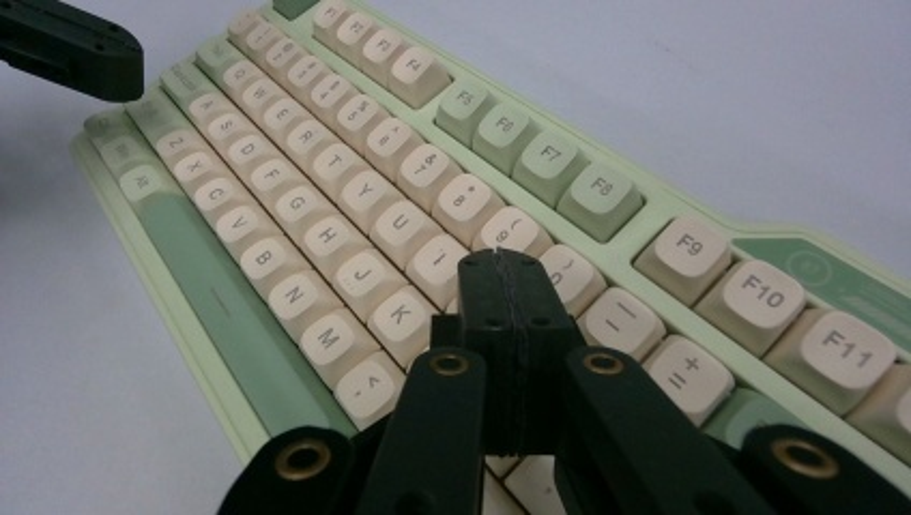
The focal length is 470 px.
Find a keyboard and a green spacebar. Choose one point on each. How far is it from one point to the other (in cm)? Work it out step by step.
Keyboard: pixel (321, 159), depth ~ 16.4 cm
Green spacebar: pixel (293, 402), depth ~ 12.3 cm
Difference in the image plane ~ 7.3 cm
Depth difference = 16.4 - 12.3 = 4.1 cm
Straight-line distance = sqrt(difference in the image plane**2 + depth difference**2) = sqrt(7.3**2 + 4.1**2) = 8.4 cm
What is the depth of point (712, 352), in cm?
11.2
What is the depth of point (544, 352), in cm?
7.7
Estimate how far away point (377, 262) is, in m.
0.140
